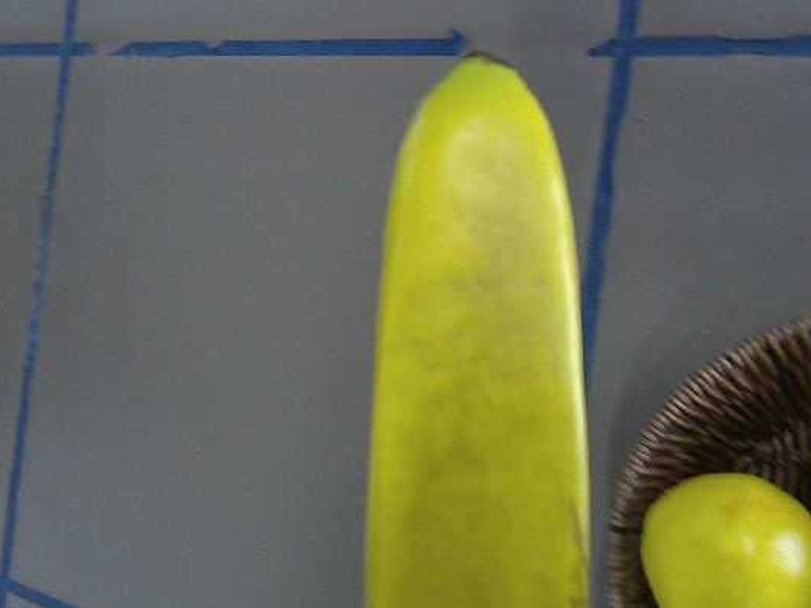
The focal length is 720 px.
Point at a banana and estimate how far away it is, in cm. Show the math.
Position in the image: (476, 538)
Endpoints: (376, 362), (580, 362)
Size in pixels = 580 − 376 = 204 px
Actual size ≈ 3.4 cm
Depth = focal length × actual size / size in pixels = 720 × 3.4 / 204 = 12.0 cm
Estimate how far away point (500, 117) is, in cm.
12.4
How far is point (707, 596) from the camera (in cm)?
27.6
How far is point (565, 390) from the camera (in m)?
0.114
